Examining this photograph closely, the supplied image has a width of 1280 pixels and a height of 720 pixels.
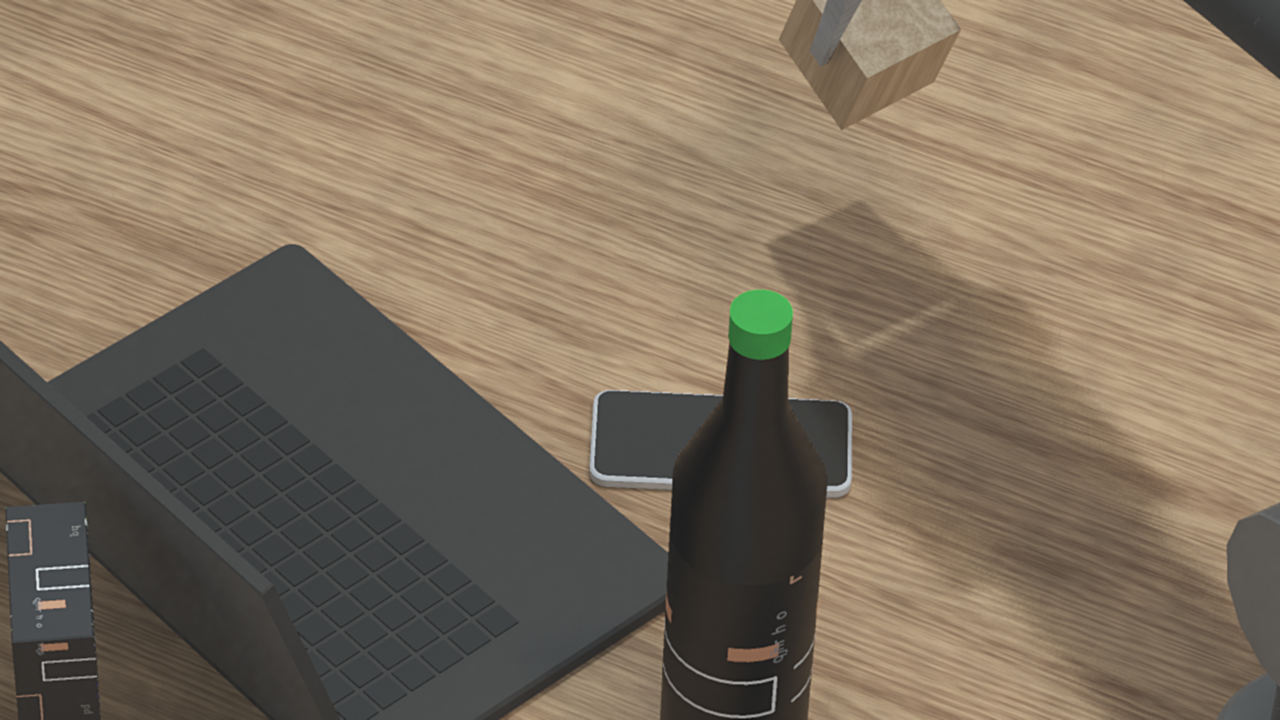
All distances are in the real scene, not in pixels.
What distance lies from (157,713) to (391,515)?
174 mm

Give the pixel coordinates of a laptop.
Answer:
[329,505]

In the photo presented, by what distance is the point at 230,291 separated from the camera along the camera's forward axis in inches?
108.47

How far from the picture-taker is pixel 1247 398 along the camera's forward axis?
2.738m

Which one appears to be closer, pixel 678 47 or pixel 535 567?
pixel 535 567

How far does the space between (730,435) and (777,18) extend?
0.612 m

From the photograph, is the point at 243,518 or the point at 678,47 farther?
the point at 678,47

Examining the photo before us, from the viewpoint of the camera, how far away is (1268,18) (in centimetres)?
225.2

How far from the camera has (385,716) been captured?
254.2 cm

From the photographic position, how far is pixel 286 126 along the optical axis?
9.412 ft

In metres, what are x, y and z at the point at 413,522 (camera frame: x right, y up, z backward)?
(-0.120, -0.086, -2.637)

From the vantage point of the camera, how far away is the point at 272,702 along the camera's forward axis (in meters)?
2.516

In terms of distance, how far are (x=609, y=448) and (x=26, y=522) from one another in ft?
1.329

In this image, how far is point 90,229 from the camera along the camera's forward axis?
2804mm

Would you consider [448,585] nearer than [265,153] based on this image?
Yes

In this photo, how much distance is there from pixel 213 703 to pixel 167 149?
1.378ft

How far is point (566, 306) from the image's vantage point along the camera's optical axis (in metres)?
2.772

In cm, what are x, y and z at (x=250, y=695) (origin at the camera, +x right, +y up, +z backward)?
(-20.0, -17.2, -255.2)
